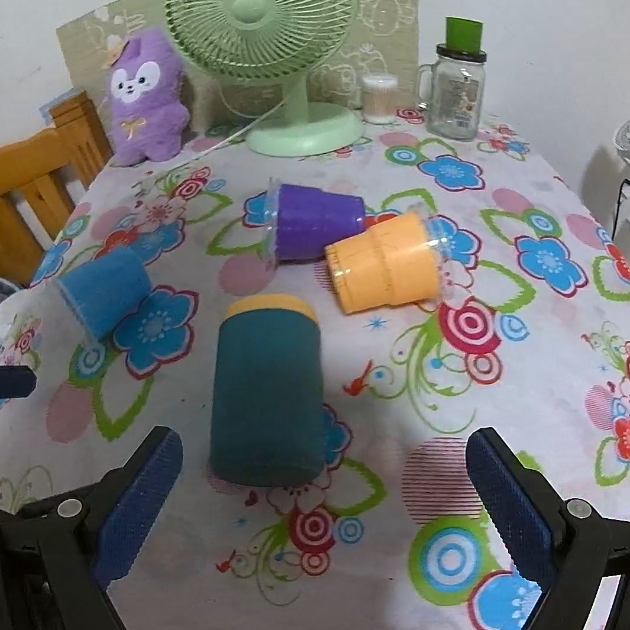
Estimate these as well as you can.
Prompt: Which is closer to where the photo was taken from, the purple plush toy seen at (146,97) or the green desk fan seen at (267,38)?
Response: The green desk fan.

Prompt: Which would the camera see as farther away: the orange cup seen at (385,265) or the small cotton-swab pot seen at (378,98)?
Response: The small cotton-swab pot.

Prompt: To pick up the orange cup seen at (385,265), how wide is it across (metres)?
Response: About 0.075 m.

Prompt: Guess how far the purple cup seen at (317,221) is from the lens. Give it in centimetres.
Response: About 27.6 cm.

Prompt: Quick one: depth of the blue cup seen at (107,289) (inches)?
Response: About 10.2 in.

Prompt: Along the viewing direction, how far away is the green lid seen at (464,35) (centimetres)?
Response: About 33.7 cm.

